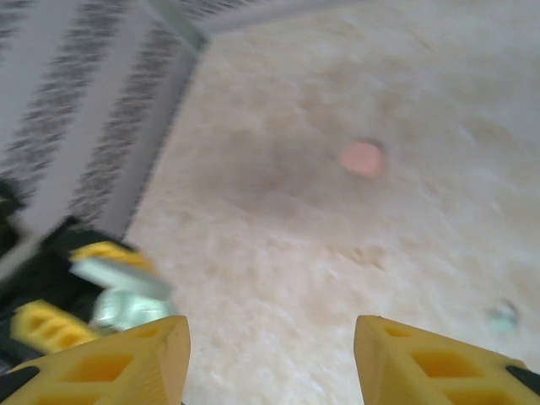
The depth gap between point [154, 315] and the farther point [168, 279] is 0.393 meters.
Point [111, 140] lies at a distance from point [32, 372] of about 0.743 meters.
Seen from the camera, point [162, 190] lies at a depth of 0.688 meters.
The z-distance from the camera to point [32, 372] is 0.062 meters.
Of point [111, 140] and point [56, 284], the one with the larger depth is point [111, 140].
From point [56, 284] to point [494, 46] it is 0.530 meters.
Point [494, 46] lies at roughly 0.409 meters from the camera.
